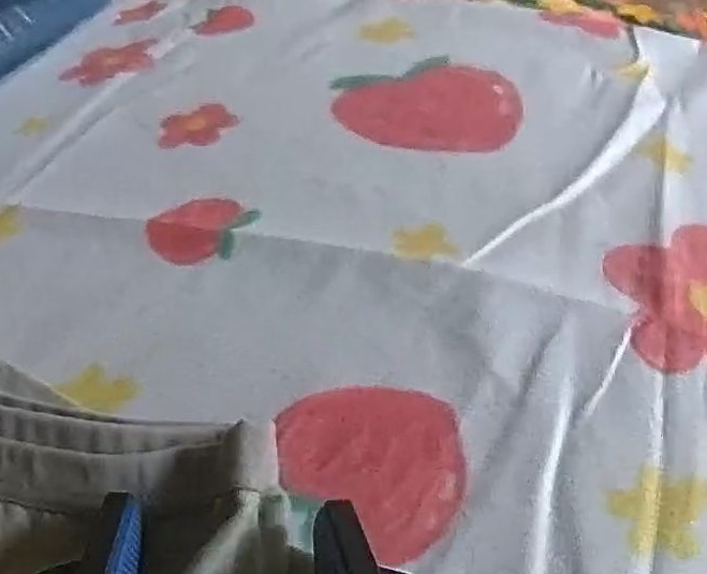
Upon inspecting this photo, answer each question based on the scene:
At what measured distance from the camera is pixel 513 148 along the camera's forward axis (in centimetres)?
23.6

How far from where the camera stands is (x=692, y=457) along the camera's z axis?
0.471 ft

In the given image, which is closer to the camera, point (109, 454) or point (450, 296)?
point (109, 454)

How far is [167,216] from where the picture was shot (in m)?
0.22

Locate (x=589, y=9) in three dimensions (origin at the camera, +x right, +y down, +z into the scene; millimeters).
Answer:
(415, -467, 1006)

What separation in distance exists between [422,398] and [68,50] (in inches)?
12.07

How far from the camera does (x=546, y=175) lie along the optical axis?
0.22m

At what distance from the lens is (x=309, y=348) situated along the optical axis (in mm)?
174

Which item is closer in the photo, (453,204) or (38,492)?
(38,492)

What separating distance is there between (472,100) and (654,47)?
0.12 metres

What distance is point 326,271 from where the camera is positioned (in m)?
0.19

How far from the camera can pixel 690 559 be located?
4.94 inches

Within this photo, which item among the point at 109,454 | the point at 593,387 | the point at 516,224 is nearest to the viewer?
the point at 109,454

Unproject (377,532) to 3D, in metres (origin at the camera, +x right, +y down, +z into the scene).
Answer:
(0.006, 0.052, 0.136)

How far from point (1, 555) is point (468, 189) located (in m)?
0.18

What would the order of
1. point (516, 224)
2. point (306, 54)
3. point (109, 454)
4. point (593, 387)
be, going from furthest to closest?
point (306, 54) > point (516, 224) > point (593, 387) > point (109, 454)

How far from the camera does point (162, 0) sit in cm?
38.7

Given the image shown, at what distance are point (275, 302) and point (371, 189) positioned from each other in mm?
59

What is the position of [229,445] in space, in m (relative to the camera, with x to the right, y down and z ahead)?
(-0.023, 0.030, 0.120)

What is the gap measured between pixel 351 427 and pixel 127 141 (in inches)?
6.60

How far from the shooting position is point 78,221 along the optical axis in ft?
0.73

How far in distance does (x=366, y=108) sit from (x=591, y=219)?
10.3 cm

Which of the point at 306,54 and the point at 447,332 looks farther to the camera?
the point at 306,54
